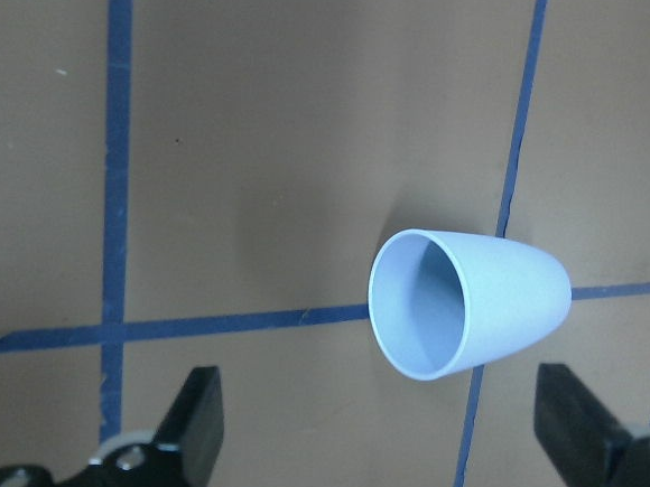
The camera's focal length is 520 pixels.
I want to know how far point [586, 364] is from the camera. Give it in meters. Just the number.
0.427

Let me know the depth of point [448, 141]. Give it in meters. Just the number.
0.316

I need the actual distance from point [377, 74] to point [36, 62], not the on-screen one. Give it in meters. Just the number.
0.162

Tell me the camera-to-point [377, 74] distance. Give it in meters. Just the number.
0.286

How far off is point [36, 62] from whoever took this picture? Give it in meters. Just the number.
0.217

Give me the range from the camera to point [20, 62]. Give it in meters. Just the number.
0.214

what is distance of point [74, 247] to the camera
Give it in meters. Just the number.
0.237

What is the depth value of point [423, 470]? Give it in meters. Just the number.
0.366

